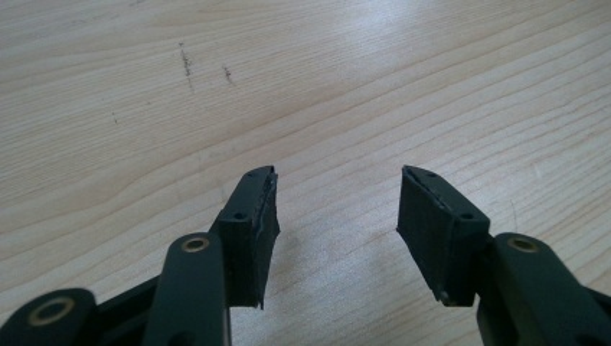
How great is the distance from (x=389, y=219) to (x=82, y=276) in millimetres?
129

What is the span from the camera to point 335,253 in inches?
4.95

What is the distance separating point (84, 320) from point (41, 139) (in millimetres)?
155

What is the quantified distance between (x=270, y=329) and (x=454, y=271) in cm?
7.1

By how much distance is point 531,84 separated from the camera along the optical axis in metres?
0.159

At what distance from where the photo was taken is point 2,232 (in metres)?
0.138

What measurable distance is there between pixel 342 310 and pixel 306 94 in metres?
0.105

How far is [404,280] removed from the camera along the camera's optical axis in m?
0.119

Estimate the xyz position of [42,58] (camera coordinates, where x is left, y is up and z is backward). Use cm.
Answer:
(16.0, 7.0, -18.9)

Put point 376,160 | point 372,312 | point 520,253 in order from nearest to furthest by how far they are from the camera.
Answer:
point 520,253
point 372,312
point 376,160

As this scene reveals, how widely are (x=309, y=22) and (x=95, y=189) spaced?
0.489 ft

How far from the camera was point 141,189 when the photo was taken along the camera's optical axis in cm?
14.4

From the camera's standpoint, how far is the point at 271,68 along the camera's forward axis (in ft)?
0.573

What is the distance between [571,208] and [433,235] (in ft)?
0.294

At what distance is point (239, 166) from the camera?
147 mm

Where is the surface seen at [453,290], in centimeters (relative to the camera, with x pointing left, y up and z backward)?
(-3.7, -2.9, -7.8)

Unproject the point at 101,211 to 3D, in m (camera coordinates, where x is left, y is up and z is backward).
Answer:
(0.092, -0.017, -0.140)

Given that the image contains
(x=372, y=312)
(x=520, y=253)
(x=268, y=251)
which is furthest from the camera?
(x=372, y=312)

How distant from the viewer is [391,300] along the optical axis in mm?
116

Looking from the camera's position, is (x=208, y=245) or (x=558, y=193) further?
(x=558, y=193)

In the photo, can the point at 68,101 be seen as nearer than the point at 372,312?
No

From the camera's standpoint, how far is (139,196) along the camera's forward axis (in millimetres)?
142
